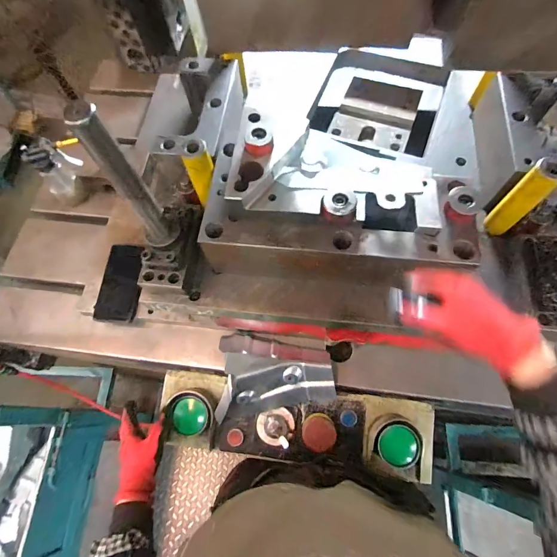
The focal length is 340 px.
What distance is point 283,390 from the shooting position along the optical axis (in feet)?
1.95

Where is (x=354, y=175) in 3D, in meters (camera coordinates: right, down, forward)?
(0.109, -0.147, 0.480)

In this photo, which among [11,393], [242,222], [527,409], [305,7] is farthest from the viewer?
[11,393]

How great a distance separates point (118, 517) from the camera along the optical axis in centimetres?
46.8

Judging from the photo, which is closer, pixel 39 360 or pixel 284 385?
pixel 284 385

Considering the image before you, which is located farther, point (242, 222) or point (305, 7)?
point (242, 222)

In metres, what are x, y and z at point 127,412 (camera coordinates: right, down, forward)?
(-0.258, 0.228, 0.576)

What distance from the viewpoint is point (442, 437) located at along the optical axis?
0.97m

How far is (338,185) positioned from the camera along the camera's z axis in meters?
0.46

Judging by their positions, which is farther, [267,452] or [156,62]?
[267,452]

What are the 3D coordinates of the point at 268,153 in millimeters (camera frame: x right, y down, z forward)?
(-14, -172, 463)

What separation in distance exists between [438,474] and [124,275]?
0.99m

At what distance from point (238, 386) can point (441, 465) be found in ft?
2.44

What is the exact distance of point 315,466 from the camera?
48.3cm

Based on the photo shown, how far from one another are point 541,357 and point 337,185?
0.977 ft

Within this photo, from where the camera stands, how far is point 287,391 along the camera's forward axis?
600 mm

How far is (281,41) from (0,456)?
3.734ft

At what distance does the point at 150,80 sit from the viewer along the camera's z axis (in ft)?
3.13

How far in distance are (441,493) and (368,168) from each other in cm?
92.9

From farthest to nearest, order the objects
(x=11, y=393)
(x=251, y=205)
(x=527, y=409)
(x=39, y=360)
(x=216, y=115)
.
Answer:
1. (x=11, y=393)
2. (x=39, y=360)
3. (x=216, y=115)
4. (x=251, y=205)
5. (x=527, y=409)

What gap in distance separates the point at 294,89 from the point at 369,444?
0.73 metres

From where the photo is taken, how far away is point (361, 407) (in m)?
0.61

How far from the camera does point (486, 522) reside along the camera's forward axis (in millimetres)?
831
